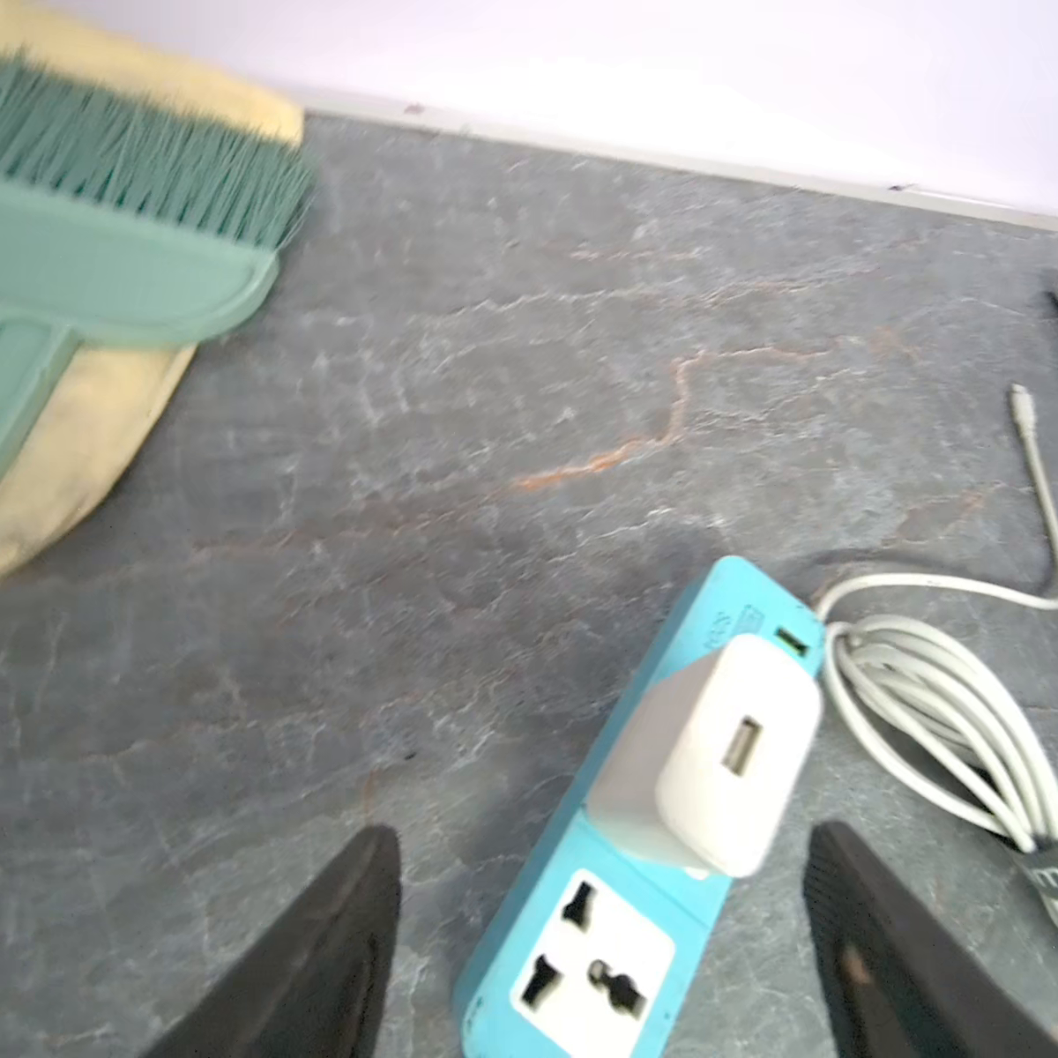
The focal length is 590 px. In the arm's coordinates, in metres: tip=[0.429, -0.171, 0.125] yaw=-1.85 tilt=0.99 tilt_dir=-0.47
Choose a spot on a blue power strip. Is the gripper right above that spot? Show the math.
Blue power strip: at (564, 916)
Spot straight below the gripper: (496, 859)
Offset right in the image ≈ 0.015 m
Offset up in the image ≈ -0.013 m
Image right, in the arm's axes = (cos(yaw), sin(yaw)) = (cos(-1.85), sin(-1.85)) = (-0.276, -0.961)
Image up, in the arm's axes = (-sin(yaw), cos(yaw)) = (0.961, -0.276)
Move = offset right · image right + offset up · image up = 0.015 · (-0.276, -0.961) + (-0.013) · (0.961, -0.276) = (-0.017, -0.011) m
New position = tip + move = (0.429, -0.171) + (-0.017, -0.011) = (0.412, -0.182) m
Length of the move = √((-0.017)² + (-0.011)²) = 0.02025 m
Lined up (within 0.02 m)? 0.02025 ≥ 0.02, so no
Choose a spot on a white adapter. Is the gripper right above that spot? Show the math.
White adapter: at (710, 760)
Spot straight below the gripper: (496, 859)
Offset right in the image ≈ 0.031 m
Offset up in the image ≈ 0.017 m
Image right, in the arm's axes = (cos(yaw), sin(yaw)) = (cos(-1.85), sin(-1.85)) = (-0.276, -0.961)
Image up, in the arm's axes = (-sin(yaw), cos(yaw)) = (0.961, -0.276)
Move = offset right · image right + offset up · image up = 0.031 · (-0.276, -0.961) + 0.017 · (0.961, -0.276) = (0.008, -0.034) m
New position = tip + move = (0.429, -0.171) + (0.008, -0.034) = (0.437, -0.205) m
Length of the move = √(0.008² + (-0.034)²) = 0.035 m
Lined up (within 0.02 m)? 0.035 ≥ 0.02, so no
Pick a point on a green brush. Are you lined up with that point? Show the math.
Green brush: at (78, 239)
Spot straight below the gripper: (496, 859)
Offset right in the image ≈ -0.167 m
Offset up in the image ≈ 0.182 m
Image right, in the arm's axes = (cos(yaw), sin(yaw)) = (cos(-1.85), sin(-1.85)) = (-0.276, -0.961)
Image up, in the arm's axes = (-sin(yaw), cos(yaw)) = (0.961, -0.276)
Move = offset right · image right + offset up · image up = -0.167 · (-0.276, -0.961) + 0.182 · (0.961, -0.276) = (0.221, 0.110) m
New position = tip + move = (0.429, -0.171) + (0.221, 0.110) = (0.650, -0.061) m
Length of the move = √(0.221² + 0.110²) = 0.247 m
Lined up (within 0.02 m)? 0.247 ≥ 0.02, so no
